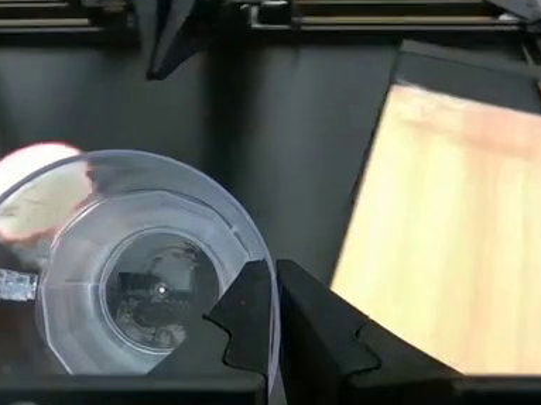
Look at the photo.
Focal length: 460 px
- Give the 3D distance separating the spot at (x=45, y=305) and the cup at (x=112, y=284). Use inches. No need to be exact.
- 1 inch
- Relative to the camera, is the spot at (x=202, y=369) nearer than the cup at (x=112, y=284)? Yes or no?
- yes
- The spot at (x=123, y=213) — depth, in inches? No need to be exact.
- 6 inches
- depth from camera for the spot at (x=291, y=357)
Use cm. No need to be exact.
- 8 centimeters
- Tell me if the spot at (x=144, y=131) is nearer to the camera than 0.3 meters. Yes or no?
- no
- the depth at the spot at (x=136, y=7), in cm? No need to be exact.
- 33 centimeters
